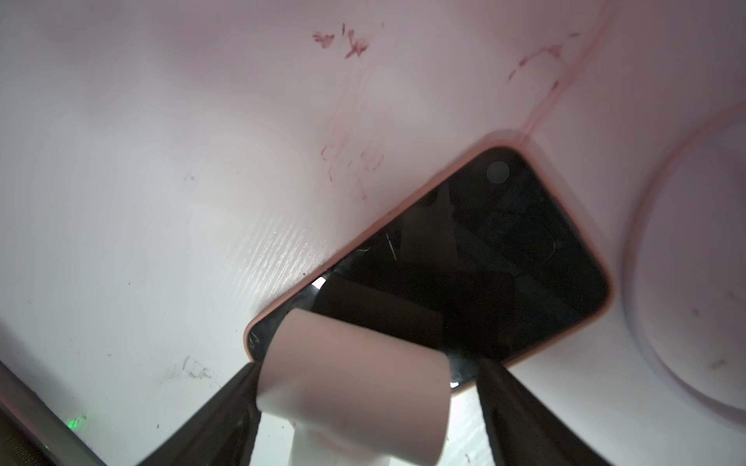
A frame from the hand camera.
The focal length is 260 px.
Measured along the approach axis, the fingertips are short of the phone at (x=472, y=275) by 1.0 inches.
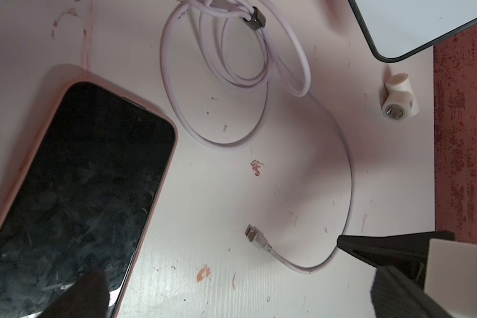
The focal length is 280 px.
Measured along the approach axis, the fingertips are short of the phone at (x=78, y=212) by 2.2 inches.
